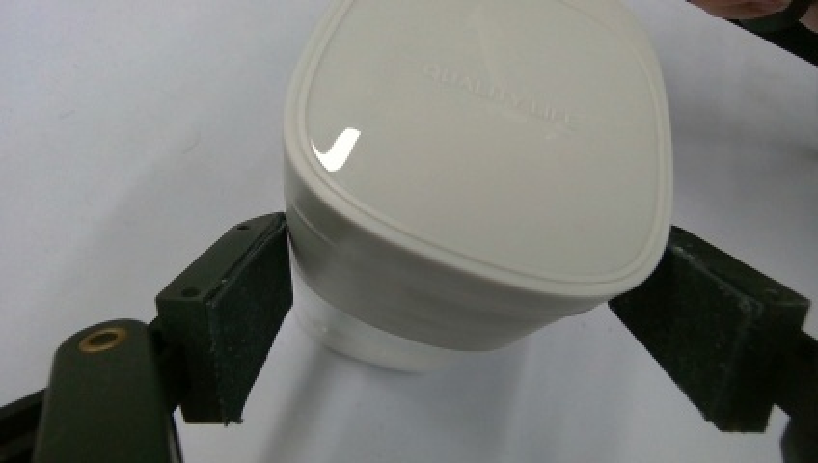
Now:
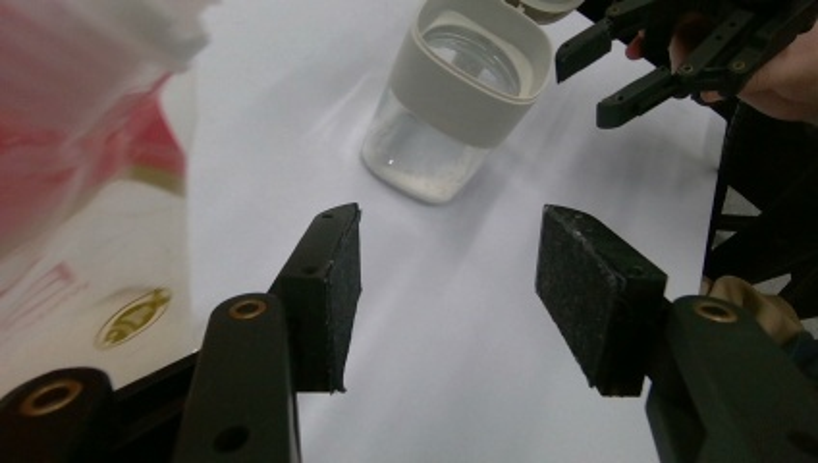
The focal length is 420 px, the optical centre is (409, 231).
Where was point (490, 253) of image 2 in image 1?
[534, 429]
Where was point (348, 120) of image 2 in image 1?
hidden
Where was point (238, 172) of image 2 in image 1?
hidden
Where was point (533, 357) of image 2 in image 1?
out of view
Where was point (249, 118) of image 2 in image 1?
[99, 293]
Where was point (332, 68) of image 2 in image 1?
[237, 156]
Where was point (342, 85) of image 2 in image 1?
[255, 183]
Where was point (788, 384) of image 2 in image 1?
on the gripper
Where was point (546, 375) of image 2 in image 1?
out of view
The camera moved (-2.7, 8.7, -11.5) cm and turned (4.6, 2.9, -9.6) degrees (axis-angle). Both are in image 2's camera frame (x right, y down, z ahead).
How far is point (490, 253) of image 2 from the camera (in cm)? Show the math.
In image 1: (534, 429)
Lens distortion: small
Without the rotation = (534, 429) rotated by (-4.6, -2.9, 9.6) degrees = (478, 486)
Disparity in y = 486 - 253 = 233 px
Pixels from centre = 486 - 231 = 255 px
Depth = (focal length · move down - pixels from centre · move ahead) / disparity = (420 · 8.7 - 255 · (-11.5)) / 233 = (3654 - (-2932.5)) / 233 = 6586.5 / 233 = 28.3 cm
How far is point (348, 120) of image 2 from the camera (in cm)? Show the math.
In image 1: hidden, so can't triangulate
Estimated depth ≈ 28.9 cm
